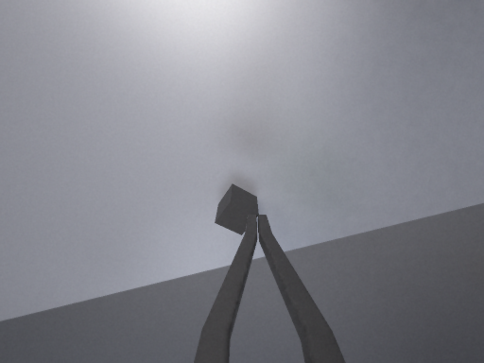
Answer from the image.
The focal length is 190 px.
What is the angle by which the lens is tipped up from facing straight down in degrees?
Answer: 30
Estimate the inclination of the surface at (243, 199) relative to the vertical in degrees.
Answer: 0
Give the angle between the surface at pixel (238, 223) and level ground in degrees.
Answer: 0
